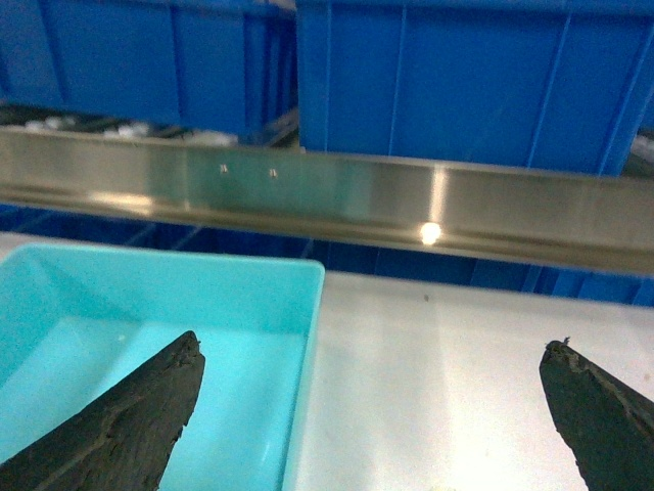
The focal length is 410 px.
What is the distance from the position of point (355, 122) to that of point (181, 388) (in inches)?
14.45

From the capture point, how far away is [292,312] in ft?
1.411

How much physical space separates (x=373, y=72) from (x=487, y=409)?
0.337 metres

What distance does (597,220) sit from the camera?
41.2cm

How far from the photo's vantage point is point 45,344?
1.420 feet

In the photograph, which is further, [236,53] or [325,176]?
[236,53]

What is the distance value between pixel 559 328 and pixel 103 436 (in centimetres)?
50.5

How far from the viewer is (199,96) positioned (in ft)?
1.887

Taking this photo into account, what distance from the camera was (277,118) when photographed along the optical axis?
0.619m

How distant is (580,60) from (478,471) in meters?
0.359

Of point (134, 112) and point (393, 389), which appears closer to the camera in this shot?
point (393, 389)

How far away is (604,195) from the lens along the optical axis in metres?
0.397

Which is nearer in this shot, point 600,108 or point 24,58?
point 600,108

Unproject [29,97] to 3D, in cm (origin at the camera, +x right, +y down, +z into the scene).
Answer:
(-46.9, -24.0, 62.5)

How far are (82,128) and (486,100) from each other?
58.6 cm

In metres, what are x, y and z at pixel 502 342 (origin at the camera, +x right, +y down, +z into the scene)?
(0.185, 0.098, 0.453)

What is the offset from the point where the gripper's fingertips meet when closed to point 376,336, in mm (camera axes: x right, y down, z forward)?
(37, 68, 353)

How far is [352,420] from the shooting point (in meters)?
0.371

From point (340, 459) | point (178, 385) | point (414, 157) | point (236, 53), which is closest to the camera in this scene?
point (178, 385)

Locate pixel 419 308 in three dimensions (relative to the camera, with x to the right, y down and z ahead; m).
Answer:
(0.102, 0.066, 0.494)

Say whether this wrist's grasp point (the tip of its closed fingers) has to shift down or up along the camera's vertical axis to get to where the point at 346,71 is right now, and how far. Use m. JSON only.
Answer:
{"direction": "up", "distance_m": 0.197}

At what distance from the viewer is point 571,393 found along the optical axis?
0.089 metres

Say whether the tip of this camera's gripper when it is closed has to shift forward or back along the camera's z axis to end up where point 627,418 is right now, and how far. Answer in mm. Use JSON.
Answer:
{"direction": "back", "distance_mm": 27}

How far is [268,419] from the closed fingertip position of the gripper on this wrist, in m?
0.305

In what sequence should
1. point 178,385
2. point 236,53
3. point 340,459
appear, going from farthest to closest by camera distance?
point 236,53 → point 340,459 → point 178,385

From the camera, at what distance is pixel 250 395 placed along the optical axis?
389mm
